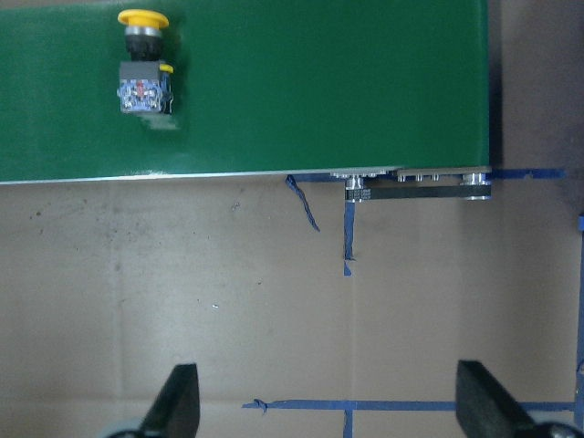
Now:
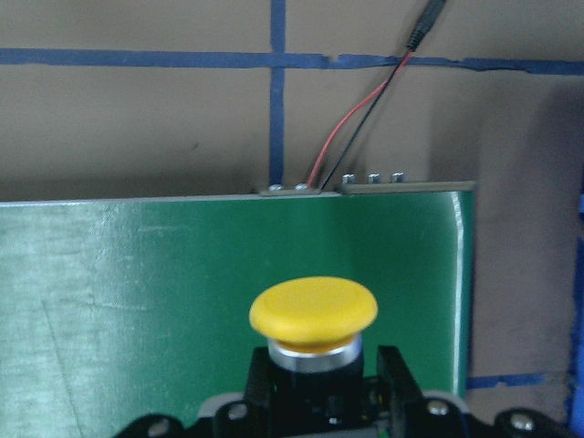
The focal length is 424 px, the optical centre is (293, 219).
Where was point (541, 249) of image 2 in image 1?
[556, 64]
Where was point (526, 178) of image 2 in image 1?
[540, 7]
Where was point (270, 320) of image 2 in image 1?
moved
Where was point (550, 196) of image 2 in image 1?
[562, 21]
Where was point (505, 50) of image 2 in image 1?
out of view
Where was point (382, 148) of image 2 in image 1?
out of view
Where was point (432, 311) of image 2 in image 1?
[460, 72]
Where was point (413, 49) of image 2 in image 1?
out of view
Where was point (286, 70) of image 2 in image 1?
out of view
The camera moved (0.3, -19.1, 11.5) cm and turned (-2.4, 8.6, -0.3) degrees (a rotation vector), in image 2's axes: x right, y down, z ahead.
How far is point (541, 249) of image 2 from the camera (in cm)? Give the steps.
In image 1: (556, 64)
Lens distortion: small
Without the rotation = (556, 64) rotated by (2.4, -8.6, 0.3) degrees = (479, 57)
Parallax in y = 57 - 249 = -192 px
Pixels from centre = 57 - 219 = -162 px
Depth = (focal length * move down - pixels from centre * move ahead) / parallax = (424 * (-19.1) - (-162) * 11.5) / (-192) = (-8098.4 - (-1863)) / (-192) = -6235.4 / (-192) = 32.5 cm
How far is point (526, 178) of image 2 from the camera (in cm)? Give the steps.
In image 1: (540, 7)
Lens distortion: small
Without the rotation = (540, 7) rotated by (2.4, -8.6, 0.3) degrees = (466, 2)
Parallax in y = 2 - 178 = -176 px
Pixels from centre = 2 - 219 = -217 px
Depth = (focal length * move down - pixels from centre * move ahead) / parallax = (424 * (-19.1) - (-217) * 11.5) / (-176) = (-8098.4 - (-2495.5)) / (-176) = -5602.9 / (-176) = 31.8 cm
